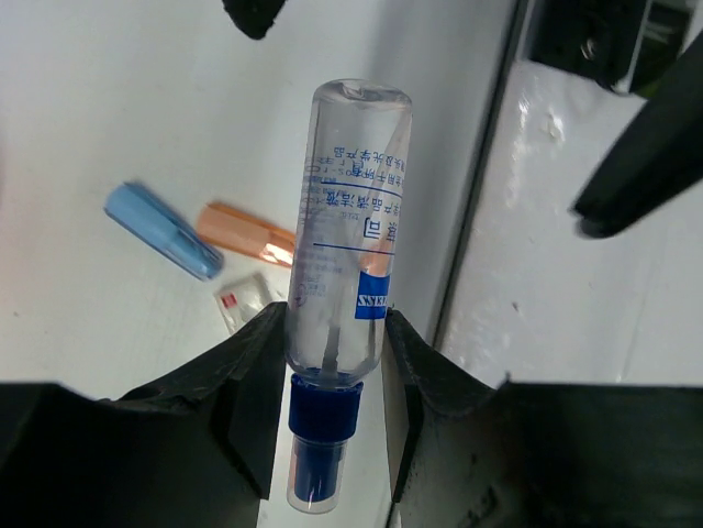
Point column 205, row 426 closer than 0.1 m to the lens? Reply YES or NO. YES
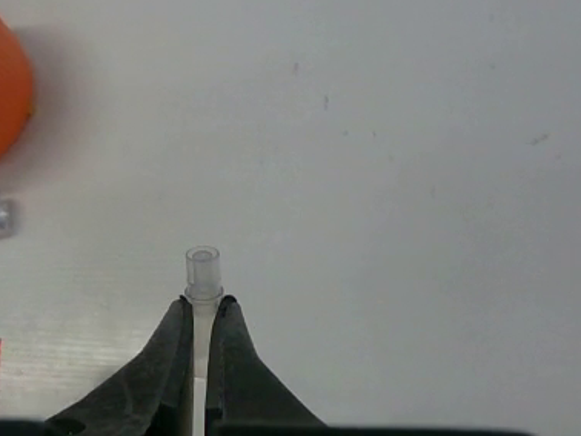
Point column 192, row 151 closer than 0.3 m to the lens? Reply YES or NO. NO
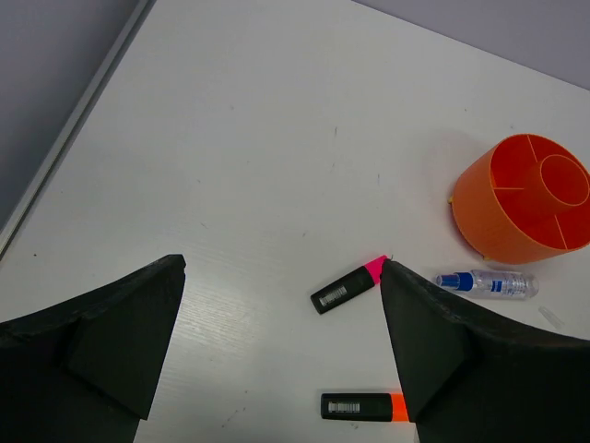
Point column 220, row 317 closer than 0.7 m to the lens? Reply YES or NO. YES
